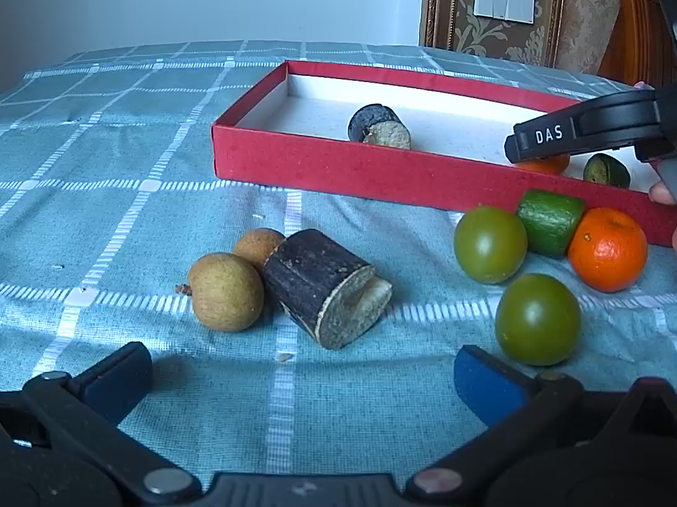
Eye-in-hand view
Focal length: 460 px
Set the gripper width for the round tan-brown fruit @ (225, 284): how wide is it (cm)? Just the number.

2.6

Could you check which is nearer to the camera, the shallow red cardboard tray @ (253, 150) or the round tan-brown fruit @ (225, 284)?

round tan-brown fruit

